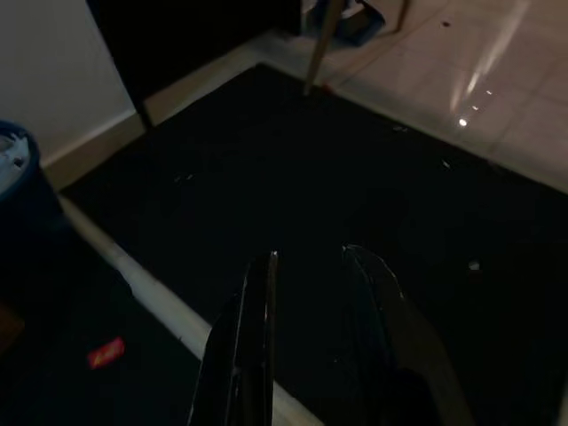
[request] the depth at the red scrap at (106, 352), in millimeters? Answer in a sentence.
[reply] From where the picture was taken, the red scrap at (106, 352) is about 780mm away.
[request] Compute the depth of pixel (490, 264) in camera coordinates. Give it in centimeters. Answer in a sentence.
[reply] The camera sees pixel (490, 264) at a depth of 86.5cm.
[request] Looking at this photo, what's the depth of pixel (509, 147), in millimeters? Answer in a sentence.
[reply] Along the camera's viewing axis, pixel (509, 147) is 1110mm out.
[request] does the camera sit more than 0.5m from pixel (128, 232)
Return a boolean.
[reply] true
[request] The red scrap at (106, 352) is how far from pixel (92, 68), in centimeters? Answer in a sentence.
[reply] The vector from pixel (92, 68) to the red scrap at (106, 352) has a length of 72.9cm.
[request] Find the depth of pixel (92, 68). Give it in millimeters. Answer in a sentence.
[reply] Pixel (92, 68) lies at roughly 985mm from the camera.
